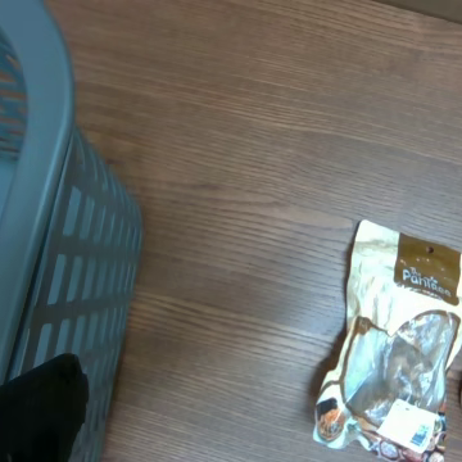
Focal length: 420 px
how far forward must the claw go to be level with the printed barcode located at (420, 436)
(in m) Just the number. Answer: 0.193
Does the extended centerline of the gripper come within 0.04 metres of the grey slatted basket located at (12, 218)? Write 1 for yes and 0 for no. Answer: 0
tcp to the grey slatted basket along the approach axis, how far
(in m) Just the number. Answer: 0.070
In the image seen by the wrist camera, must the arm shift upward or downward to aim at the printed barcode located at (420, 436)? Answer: down
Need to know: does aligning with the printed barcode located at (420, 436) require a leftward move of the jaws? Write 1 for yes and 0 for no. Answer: 0
